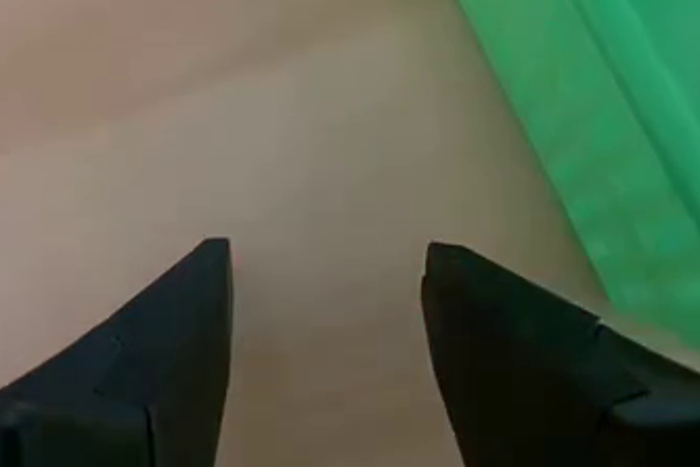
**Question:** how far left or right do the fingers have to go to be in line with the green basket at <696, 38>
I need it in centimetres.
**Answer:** right 7.4

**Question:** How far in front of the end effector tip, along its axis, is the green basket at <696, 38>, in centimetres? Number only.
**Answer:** 3.8

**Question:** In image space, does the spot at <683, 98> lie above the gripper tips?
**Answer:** yes

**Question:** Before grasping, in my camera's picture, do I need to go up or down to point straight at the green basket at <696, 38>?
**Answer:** up

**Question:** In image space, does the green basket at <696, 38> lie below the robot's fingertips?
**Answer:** no

